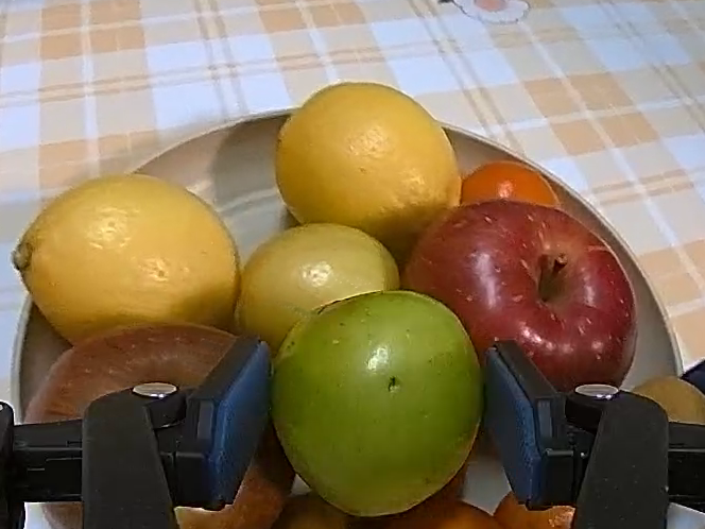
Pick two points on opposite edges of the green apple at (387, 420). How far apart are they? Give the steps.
True size ~ 4.3 cm
Edge pixels: (335, 301), (423, 501)
Size in pixels = sqrt((423 - 335)**2 + (501 - 301)**2) = 219 px
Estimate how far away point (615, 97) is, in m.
0.352
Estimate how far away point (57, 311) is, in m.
0.195
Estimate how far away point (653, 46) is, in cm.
38.9
